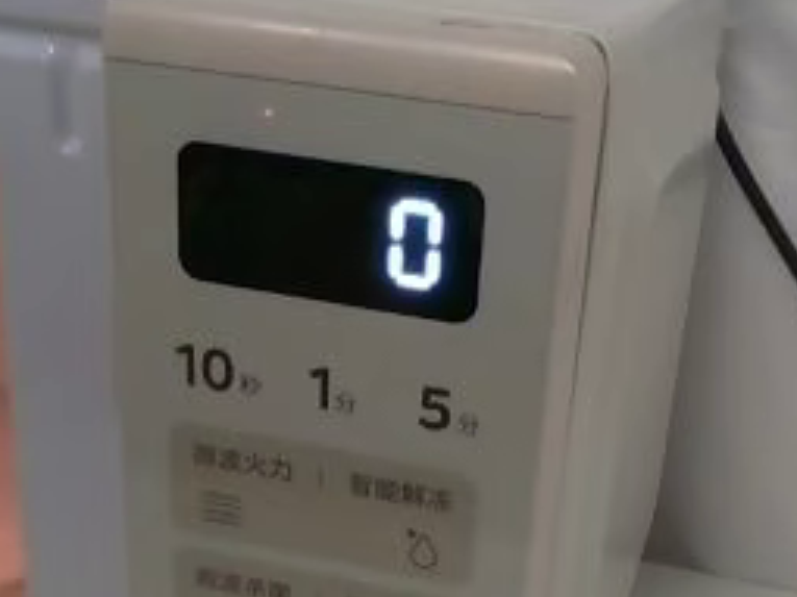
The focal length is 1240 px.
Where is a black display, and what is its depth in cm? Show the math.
Location: (307, 226)
Edges: (180, 209), (480, 255)
Span in pixels = sqrt((480 - 180)^2 + (255 - 209)^2) = 304 px
Physical span: about 5.2 cm
Distance from the camera = focal length * physical span / span in pixels = 1240 * 5.2 / 304 = 21.2 cm
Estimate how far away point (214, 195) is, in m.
0.20
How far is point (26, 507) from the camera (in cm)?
24.0
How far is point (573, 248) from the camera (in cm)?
19.8
